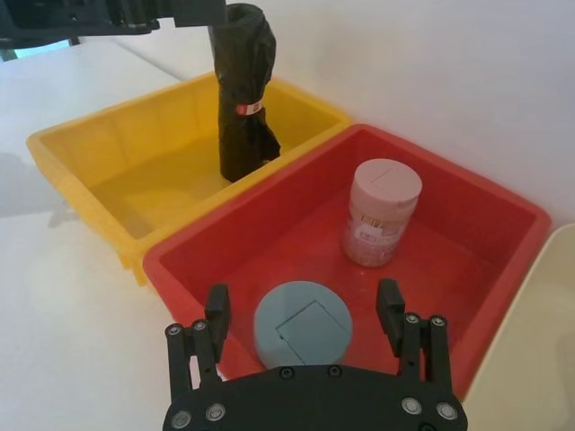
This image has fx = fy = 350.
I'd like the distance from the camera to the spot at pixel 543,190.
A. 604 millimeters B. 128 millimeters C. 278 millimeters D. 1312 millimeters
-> C
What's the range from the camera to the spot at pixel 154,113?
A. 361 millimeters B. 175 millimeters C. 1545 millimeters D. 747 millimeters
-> A
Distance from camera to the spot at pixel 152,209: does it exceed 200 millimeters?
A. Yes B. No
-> A
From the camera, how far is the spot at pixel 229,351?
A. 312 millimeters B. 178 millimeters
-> B
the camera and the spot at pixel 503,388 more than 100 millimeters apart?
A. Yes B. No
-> A
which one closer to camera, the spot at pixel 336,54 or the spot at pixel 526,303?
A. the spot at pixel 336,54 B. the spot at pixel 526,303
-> B
